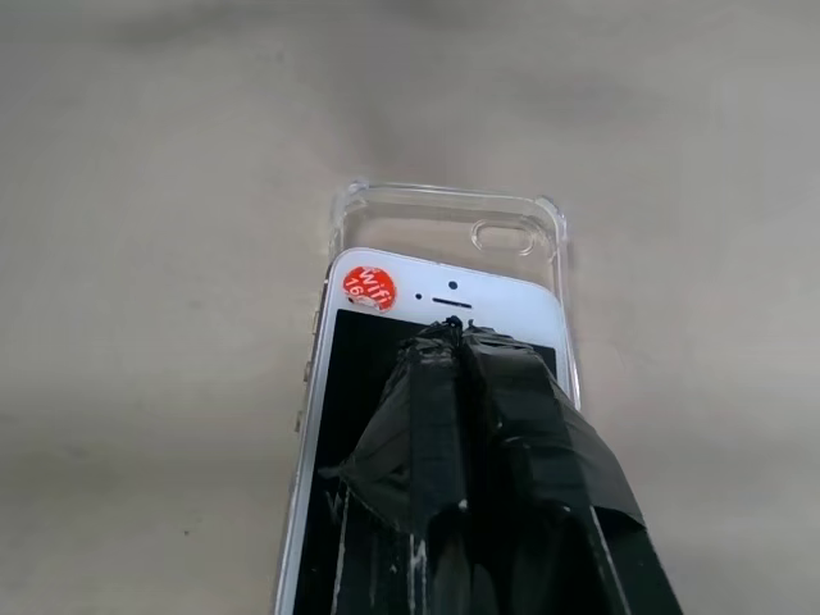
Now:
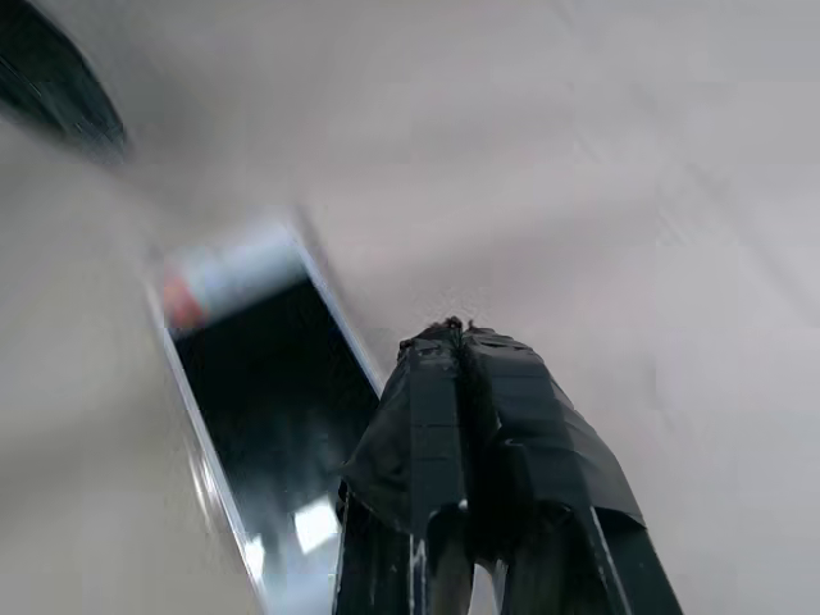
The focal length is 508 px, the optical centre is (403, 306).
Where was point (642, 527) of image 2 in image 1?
on the gripper
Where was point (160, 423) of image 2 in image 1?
[244, 439]
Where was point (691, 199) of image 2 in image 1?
out of view
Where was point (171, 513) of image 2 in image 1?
[212, 597]
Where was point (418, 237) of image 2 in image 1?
[701, 301]
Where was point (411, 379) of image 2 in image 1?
on the gripper
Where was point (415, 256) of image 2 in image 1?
[690, 331]
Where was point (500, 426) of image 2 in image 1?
on the gripper
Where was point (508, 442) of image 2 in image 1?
on the gripper
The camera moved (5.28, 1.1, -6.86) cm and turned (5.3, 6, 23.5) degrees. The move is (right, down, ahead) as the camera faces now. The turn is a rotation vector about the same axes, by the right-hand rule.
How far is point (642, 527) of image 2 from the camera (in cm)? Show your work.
Same point in image 1: it moves with the camera, so can't triangulate
Depth by eye ≈ 5.8 cm
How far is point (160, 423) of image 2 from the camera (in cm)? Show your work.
Same point in image 1: (244, 439)
Lens distortion: small
With the camera's turn undone = (244, 439) rotated by (-5.3, -6, -23.5) degrees = (260, 563)
Disparity in y = 563 - 423 = 140 px
Pixels from centre = 563 - 306 = 257 px
Depth = (focal length * move down - pixels from centre * move ahead) / disparity = (508 * 1.1 - 257 * (-6.86)) / 140 = (558.8 - (-1763.02)) / 140 = 2321.82 / 140 = 16.6 cm
